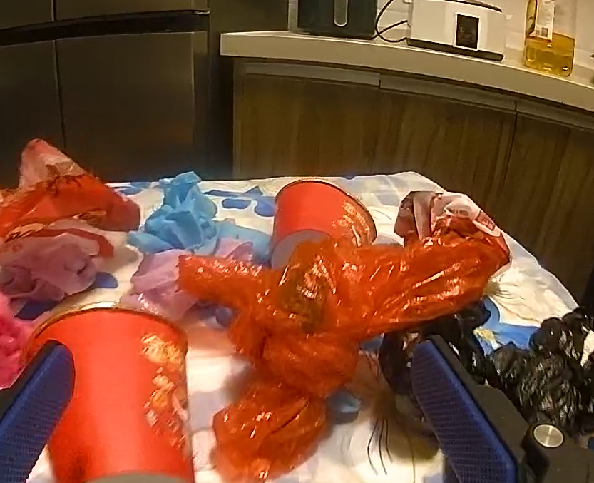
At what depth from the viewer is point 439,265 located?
0.202 m

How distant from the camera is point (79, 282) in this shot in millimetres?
271

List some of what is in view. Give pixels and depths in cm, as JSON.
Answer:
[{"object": "red-and-white bag", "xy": [44, 217], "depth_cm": 22.5}, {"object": "knotted red plastic bag", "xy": [315, 310], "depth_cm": 18.5}, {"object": "red paper cup", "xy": [123, 417], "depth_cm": 14.1}]

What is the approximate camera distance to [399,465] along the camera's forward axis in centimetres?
19.4

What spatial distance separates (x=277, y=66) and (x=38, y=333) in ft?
2.716

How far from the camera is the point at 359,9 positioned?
1059 millimetres

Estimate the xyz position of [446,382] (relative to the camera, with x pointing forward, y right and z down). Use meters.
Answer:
(0.096, 0.035, 0.033)

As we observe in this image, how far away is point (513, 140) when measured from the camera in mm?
834

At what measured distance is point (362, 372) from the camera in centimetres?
24.4

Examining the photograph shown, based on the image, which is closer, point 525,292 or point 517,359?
point 517,359

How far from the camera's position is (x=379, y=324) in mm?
194

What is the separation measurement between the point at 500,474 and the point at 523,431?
11mm

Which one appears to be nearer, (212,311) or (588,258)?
(212,311)

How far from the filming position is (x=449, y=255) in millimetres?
203

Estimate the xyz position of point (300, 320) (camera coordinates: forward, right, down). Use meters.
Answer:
(0.184, 0.002, 0.033)

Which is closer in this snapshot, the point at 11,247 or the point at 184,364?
the point at 184,364

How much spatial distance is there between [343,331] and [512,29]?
138.8 cm

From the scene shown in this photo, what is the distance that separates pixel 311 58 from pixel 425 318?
765mm
